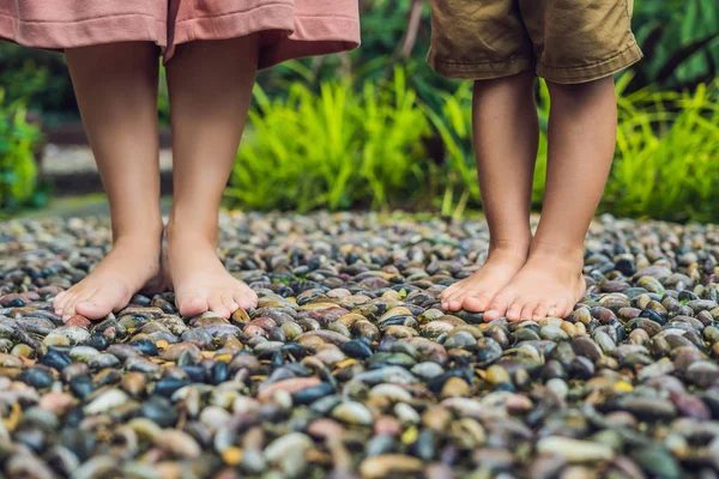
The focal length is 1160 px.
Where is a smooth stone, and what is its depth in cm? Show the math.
Position in the image: (575, 449)
Endpoints: (537, 443), (614, 455)
Span in pixels = sqrt((614 - 537)^2 + (455 - 443)^2) = 78 px
True span: about 6.8 cm
Distance = focal length * true span / span in pixels = 1160 * 6.8 / 78 = 101.1 cm
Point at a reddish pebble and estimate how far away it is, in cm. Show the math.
Position in the image: (288, 387)
Endpoints: (258, 394), (319, 379)
Span in pixels = sqrt((319 - 258)^2 + (394 - 379)^2) = 63 px
True span: about 6.2 cm
Distance = focal length * true span / span in pixels = 1160 * 6.2 / 63 = 114.2 cm
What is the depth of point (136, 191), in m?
1.469
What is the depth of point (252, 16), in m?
1.337
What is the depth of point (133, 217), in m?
1.483
